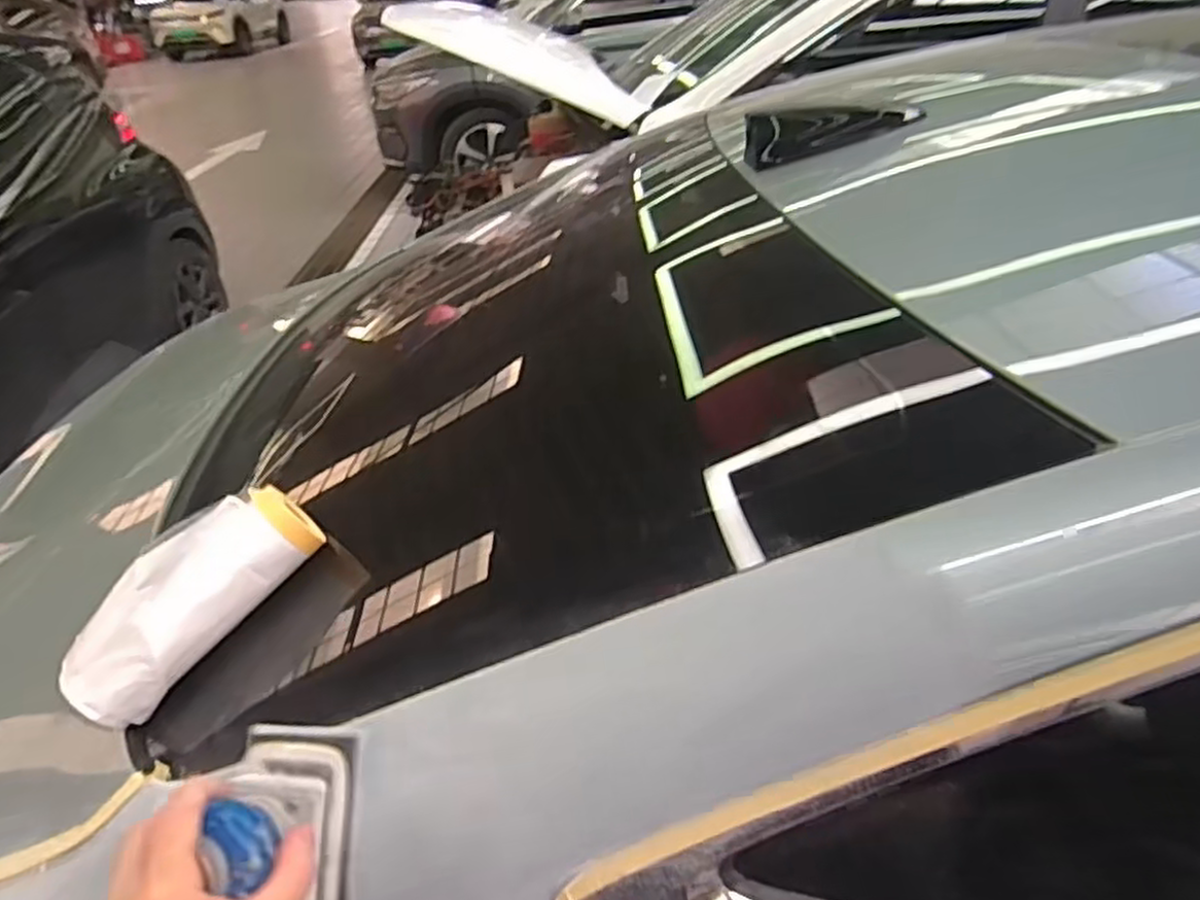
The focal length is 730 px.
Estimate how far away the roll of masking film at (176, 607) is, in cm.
57.1
